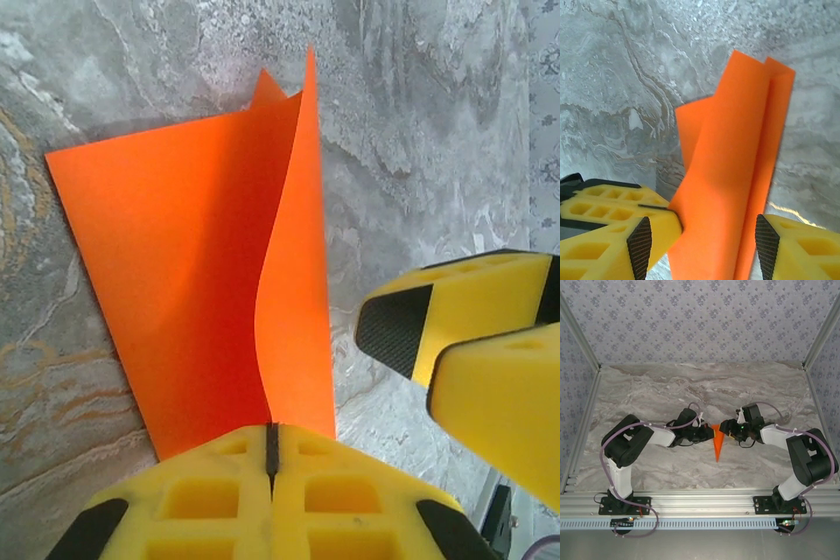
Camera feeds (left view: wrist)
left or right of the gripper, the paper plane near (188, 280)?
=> From what I can see, left.
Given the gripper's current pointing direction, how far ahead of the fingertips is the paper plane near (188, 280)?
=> 0.020 m or so.
